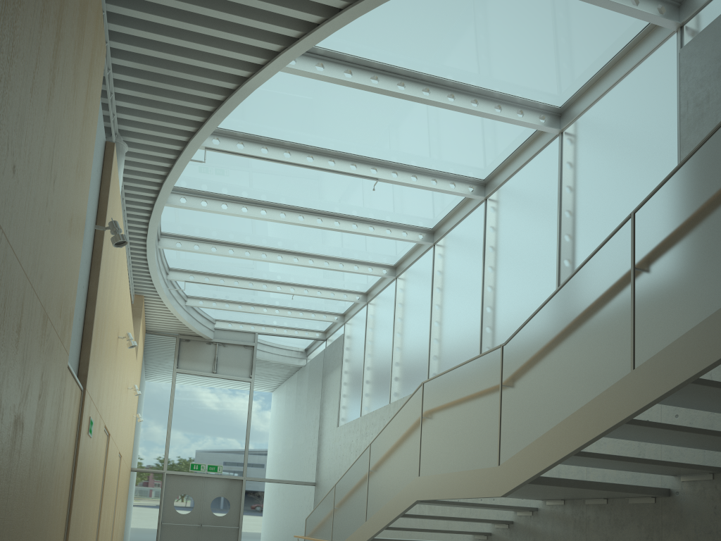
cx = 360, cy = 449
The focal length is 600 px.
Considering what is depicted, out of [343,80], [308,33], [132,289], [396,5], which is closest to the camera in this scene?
[308,33]

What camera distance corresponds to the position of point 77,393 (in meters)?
4.41

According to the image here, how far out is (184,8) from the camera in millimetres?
4936

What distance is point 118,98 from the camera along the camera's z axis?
611cm

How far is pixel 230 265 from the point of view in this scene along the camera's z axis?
1191 centimetres

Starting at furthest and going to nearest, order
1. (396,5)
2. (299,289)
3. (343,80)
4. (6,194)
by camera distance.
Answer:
(299,289), (343,80), (396,5), (6,194)

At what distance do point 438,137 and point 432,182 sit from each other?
1090 millimetres

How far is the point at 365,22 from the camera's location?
5706 millimetres

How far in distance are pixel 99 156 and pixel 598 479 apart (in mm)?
5221

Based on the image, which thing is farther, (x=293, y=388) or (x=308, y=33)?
(x=293, y=388)

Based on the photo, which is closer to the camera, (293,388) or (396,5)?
(396,5)

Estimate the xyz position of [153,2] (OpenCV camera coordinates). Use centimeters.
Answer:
(-172, -373, 499)

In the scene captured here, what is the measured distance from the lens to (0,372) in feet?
7.16

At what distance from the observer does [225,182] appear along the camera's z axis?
8683mm

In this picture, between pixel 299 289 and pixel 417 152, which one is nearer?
pixel 417 152

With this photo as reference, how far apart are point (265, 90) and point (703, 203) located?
530 cm

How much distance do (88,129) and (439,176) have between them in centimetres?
597

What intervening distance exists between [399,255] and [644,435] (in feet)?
26.9

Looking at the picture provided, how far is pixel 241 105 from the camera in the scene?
6.95m

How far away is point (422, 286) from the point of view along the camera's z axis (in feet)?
34.9

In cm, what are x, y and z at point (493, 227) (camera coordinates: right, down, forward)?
(187, -313, 844)

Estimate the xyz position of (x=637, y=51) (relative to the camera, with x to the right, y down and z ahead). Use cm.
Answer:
(277, -397, 598)

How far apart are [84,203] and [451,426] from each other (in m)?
3.46
